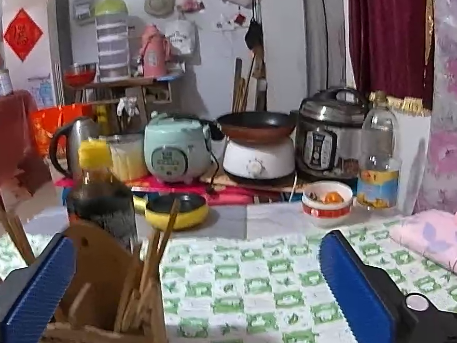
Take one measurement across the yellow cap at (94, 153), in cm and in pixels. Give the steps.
True span ≈ 3.3 cm
Edge pixels: (78, 155), (110, 152)
Apparent span = sqrt((110 - 78)^2 + (155 - 152)^2) = 32 px
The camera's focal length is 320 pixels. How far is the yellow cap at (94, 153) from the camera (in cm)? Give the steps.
Depth = focal length * true span / apparent span = 320 * 3.3 / 32 = 33.0 cm
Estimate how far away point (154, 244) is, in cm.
22.2
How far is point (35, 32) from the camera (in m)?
2.18
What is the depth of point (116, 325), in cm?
24.1
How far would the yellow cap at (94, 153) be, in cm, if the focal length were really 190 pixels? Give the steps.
Depth = focal length * true span / apparent span = 190 * 3.3 / 32 = 19.6 cm
